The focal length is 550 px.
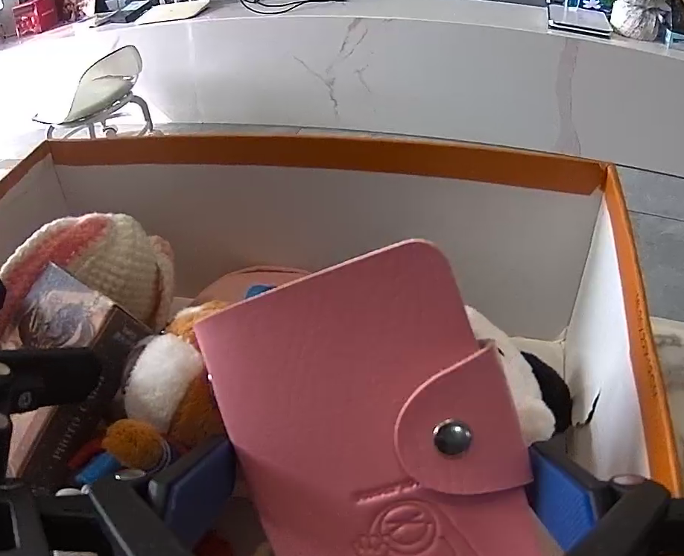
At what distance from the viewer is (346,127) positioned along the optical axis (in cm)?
136.8

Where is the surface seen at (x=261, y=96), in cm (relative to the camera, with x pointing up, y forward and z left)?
(46.6, 137.5, 21.1)

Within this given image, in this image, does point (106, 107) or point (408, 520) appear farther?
point (106, 107)

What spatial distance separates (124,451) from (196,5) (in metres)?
1.49

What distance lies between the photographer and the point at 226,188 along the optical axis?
0.27 meters

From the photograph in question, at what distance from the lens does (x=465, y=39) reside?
1.13 m

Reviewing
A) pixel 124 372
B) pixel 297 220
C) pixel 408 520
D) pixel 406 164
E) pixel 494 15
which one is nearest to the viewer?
pixel 408 520

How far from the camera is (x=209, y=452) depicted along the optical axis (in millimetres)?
117

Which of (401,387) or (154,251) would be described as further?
(154,251)

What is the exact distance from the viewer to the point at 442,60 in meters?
1.18

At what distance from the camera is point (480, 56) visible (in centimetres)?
114.6

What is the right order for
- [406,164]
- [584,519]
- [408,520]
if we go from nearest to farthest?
[584,519]
[408,520]
[406,164]

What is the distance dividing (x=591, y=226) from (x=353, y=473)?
17.1 centimetres

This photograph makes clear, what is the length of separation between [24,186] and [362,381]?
0.773 feet

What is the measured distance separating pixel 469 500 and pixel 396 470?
18 mm

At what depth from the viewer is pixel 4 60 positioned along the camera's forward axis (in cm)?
146.9

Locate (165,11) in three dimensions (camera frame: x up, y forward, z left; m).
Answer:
(0.738, 1.366, 0.495)

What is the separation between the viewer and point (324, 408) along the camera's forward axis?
12.2 cm

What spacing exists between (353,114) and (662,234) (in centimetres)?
77.1

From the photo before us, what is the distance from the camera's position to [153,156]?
0.859ft

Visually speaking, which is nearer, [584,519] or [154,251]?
[584,519]

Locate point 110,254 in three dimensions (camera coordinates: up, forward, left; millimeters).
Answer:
(11, 223, 98)

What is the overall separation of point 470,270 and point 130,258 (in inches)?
6.18
